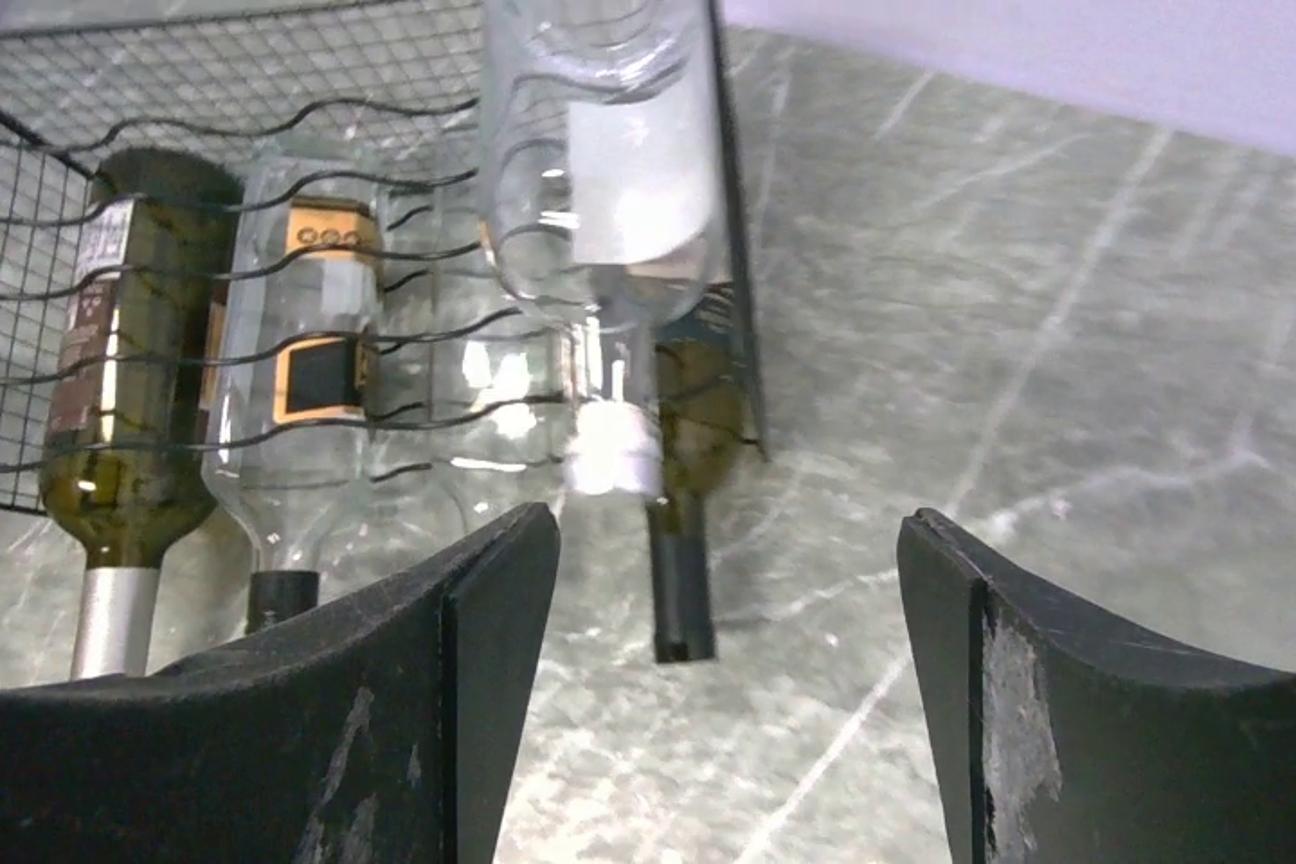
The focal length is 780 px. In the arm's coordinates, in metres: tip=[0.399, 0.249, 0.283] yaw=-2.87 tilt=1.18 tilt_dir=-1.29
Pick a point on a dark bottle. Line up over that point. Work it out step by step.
Dark bottle: pixel (702, 413)
Spot straight below the gripper: (767, 624)
Error right in the picture ~ -0.027 m
Error up in the picture ~ 0.093 m
Picture right, in the arm's axes = (cos(yaw), sin(yaw)) = (cos(-2.87), sin(-2.87)) = (-0.963, -0.268)
Picture up, in the arm's axes = (-sin(yaw), cos(yaw)) = (0.268, -0.963)
Move = error right * picture right + error up * picture up = -0.027 * (-0.963, -0.268) + 0.093 * (0.268, -0.963) = (0.051, -0.082) m
Goal = tip + move = (0.399, 0.249) + (0.051, -0.082) = (0.450, 0.167) m
Length of the move = sqrt(0.051**2 + (-0.082)**2) = 0.097 m
Lined up before the move (within 0.02 m)? 0.097 >= 0.02, so no
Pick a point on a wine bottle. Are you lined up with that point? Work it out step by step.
Wine bottle: pixel (285, 481)
Spot straight below the gripper: (767, 624)
Error right in the picture ~ -0.226 m
Error up in the picture ~ 0.062 m
Picture right, in the arm's axes = (cos(yaw), sin(yaw)) = (cos(-2.87), sin(-2.87)) = (-0.963, -0.268)
Picture up, in the arm's axes = (-sin(yaw), cos(yaw)) = (0.268, -0.963)
Move = error right * picture right + error up * picture up = -0.226 * (-0.963, -0.268) + 0.062 * (0.268, -0.963) = (0.234, 0.001) m
Goal = tip + move = (0.399, 0.249) + (0.234, 0.001) = (0.633, 0.250) m
Length of the move = sqrt(0.234**2 + 0.001**2) = 0.234 m
Lined up (within 0.02 m)? 0.234 >= 0.02, so no
